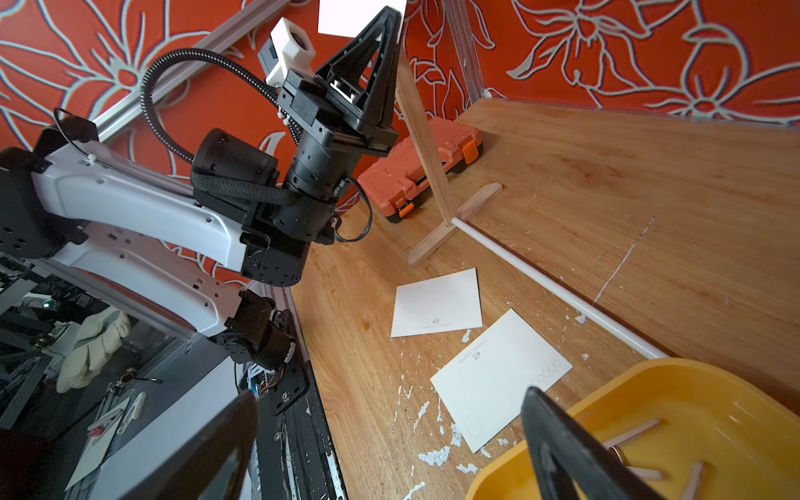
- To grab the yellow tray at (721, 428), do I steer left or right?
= right
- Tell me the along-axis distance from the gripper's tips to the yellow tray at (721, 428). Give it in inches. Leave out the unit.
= 3.4
